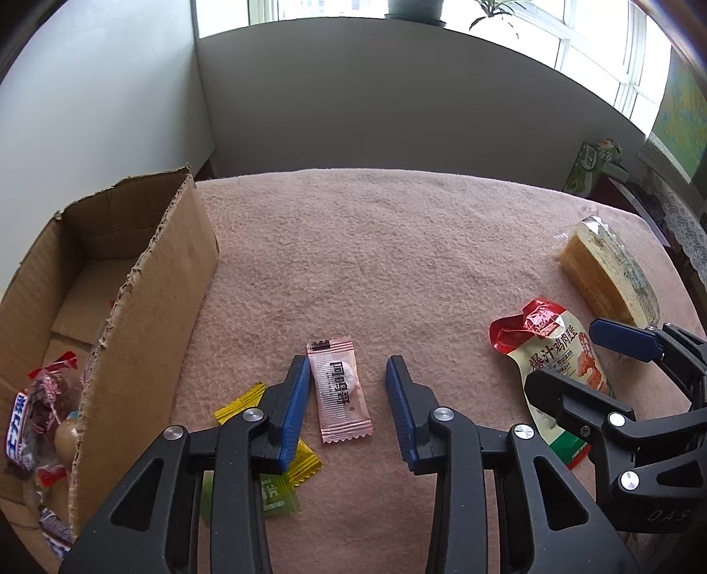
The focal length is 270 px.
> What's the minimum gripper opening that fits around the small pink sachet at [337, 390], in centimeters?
Looks like 2.0cm.
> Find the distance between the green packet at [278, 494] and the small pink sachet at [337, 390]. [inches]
Looks like 2.1in.
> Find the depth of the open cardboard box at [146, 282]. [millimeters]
Roughly 83mm from the viewpoint.
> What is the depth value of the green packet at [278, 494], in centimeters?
Roughly 8.2cm from the viewpoint.
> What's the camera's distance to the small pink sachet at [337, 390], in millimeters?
Approximately 117mm.
